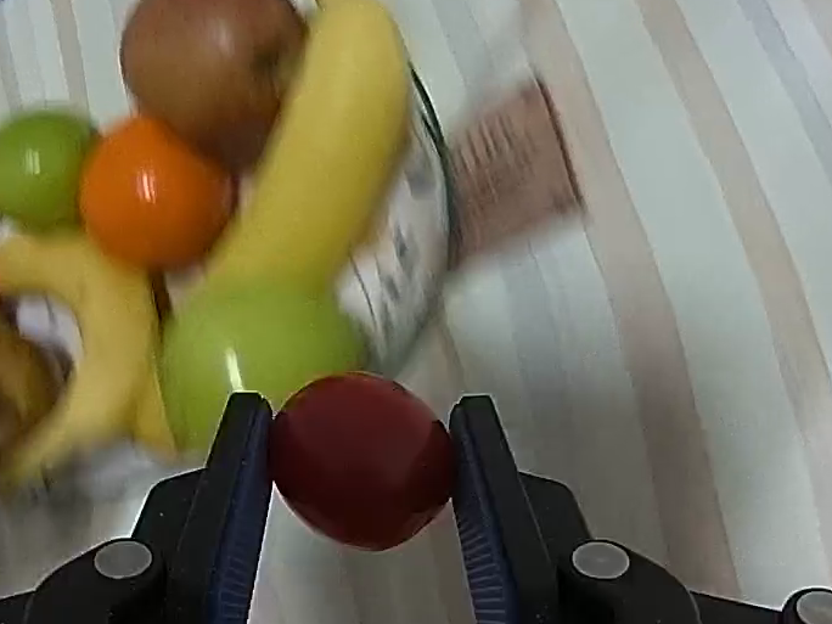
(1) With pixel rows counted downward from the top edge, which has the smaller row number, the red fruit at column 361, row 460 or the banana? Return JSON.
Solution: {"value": "the banana"}
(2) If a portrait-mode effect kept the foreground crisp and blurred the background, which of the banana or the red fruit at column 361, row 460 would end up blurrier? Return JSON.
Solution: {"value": "the banana"}
